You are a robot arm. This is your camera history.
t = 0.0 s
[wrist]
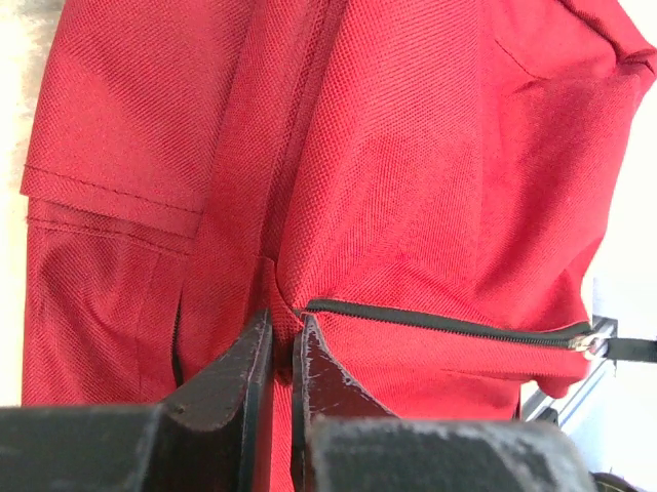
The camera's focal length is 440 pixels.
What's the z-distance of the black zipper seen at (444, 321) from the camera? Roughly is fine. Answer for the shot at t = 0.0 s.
Roughly 17 cm.
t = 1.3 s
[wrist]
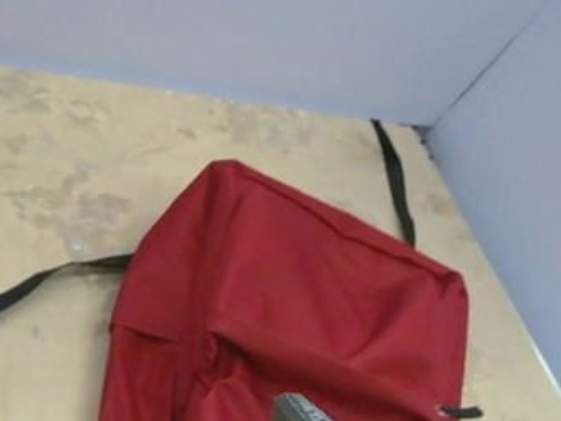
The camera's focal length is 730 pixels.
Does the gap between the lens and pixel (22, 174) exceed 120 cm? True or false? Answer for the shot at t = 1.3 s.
False.
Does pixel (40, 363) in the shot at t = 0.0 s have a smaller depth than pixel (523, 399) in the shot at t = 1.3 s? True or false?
True.
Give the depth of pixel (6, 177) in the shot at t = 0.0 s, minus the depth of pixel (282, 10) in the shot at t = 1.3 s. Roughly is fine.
-71 cm.
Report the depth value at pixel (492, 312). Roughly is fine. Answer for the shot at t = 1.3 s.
Roughly 95 cm.
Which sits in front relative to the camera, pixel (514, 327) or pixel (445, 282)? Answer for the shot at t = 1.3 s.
Pixel (445, 282).
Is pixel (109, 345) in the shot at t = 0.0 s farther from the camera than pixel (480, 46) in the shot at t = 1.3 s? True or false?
False.
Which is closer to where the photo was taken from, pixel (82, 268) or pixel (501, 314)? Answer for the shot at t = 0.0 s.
Pixel (82, 268).
